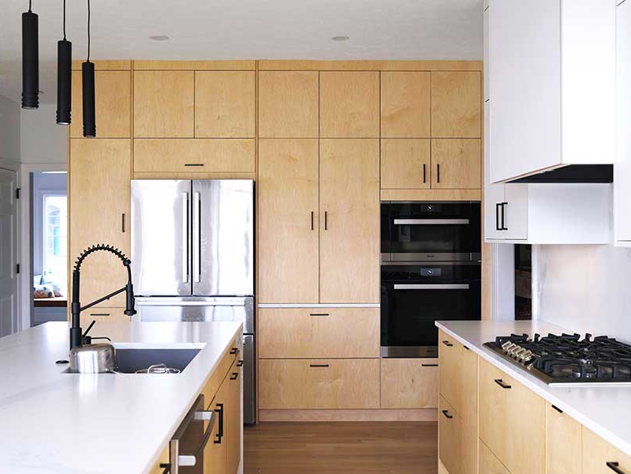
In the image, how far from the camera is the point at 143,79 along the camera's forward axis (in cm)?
467

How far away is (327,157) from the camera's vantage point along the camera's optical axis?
4711mm

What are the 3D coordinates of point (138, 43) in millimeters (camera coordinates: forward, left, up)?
(4282, 1176, 1286)

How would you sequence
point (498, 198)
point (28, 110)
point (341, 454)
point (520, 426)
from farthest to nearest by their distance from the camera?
point (28, 110)
point (341, 454)
point (498, 198)
point (520, 426)

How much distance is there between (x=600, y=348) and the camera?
7.99 ft

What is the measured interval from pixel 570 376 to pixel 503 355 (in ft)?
1.52

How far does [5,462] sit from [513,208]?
244 cm

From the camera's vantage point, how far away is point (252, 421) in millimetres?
4628

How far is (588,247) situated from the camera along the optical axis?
301 centimetres

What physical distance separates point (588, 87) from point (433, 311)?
275cm

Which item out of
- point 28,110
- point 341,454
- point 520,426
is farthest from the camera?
point 28,110

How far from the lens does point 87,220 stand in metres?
4.68

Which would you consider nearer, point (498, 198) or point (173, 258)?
point (498, 198)

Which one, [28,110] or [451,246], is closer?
[451,246]

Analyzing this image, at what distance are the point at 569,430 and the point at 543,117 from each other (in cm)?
114

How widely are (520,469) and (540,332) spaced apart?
1074 millimetres

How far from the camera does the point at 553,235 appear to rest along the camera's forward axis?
2.87 m

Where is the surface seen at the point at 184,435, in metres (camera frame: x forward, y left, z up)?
(1.71, 0.35, -0.52)

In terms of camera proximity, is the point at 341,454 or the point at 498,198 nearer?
the point at 498,198

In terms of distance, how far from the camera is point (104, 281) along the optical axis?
15.4 feet

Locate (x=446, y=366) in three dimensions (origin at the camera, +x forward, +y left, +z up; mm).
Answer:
(3355, -678, -670)

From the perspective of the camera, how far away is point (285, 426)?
4.61 metres

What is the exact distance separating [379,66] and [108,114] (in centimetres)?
200
